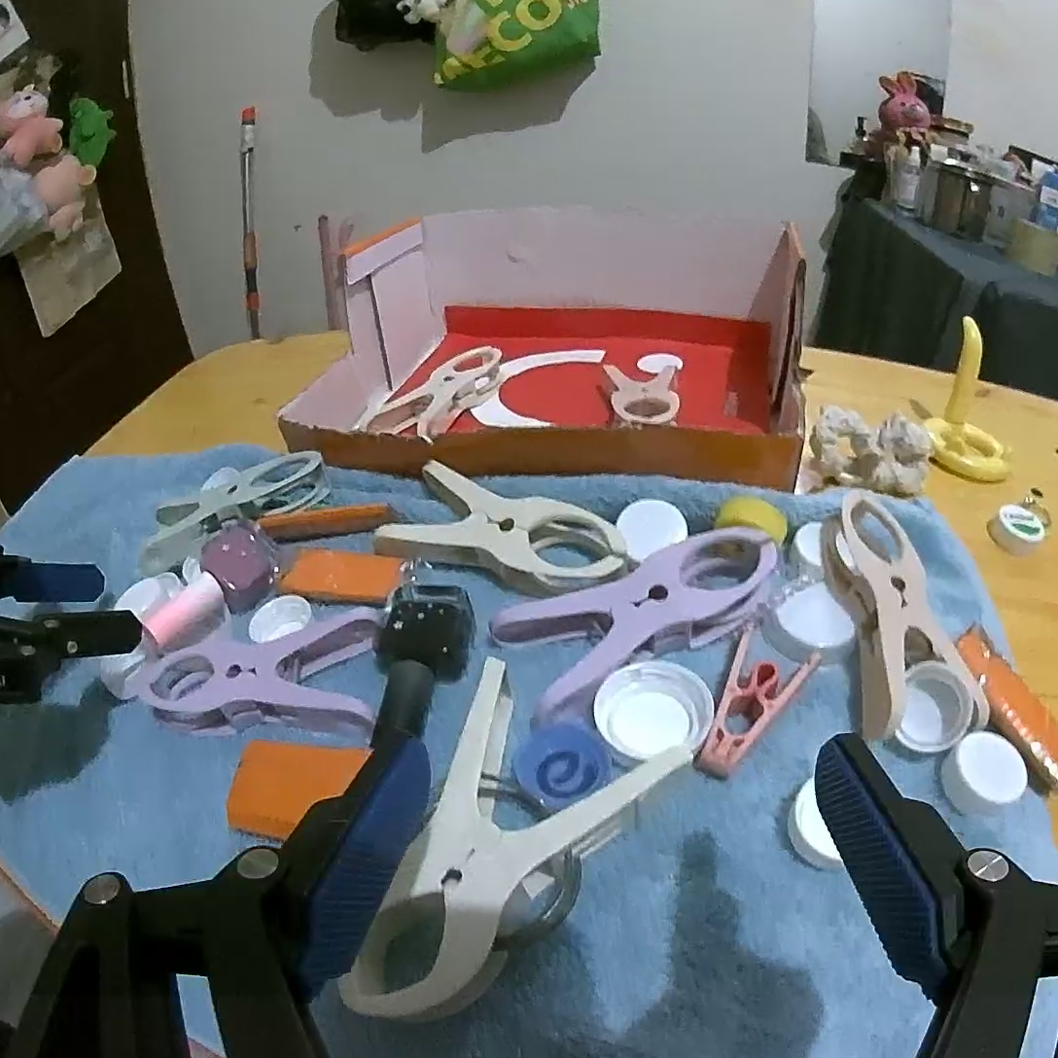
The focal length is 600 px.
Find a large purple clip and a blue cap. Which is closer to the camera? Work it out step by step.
Large purple clip: pixel (653, 609), depth ≈ 21.8 cm
Blue cap: pixel (563, 761), depth ≈ 19.5 cm
Depths: 19.5 < 21.8
Answer: blue cap
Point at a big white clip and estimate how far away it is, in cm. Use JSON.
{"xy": [488, 857], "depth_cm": 15.0}
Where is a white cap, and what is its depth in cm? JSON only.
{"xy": [653, 711], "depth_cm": 19.9}
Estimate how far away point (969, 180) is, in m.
0.675
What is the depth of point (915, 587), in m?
0.218
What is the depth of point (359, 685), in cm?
21.6
